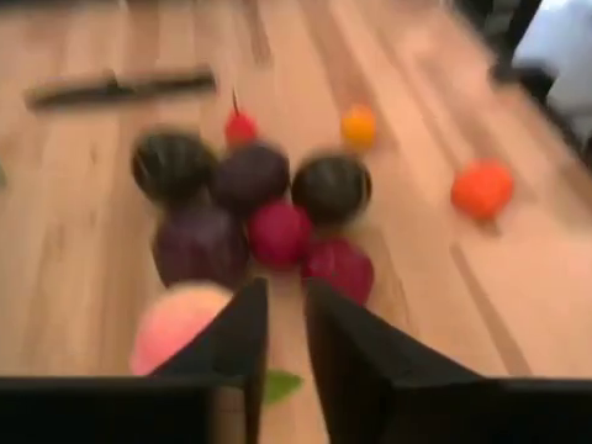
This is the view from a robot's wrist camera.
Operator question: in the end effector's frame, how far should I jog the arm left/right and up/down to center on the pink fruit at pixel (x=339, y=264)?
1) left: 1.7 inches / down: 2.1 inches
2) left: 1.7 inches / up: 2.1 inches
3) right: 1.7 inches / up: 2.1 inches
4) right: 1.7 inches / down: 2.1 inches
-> 4
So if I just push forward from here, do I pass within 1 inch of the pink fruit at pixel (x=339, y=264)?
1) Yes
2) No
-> 2
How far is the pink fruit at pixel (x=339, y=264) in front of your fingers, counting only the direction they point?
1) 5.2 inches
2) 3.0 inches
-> 1
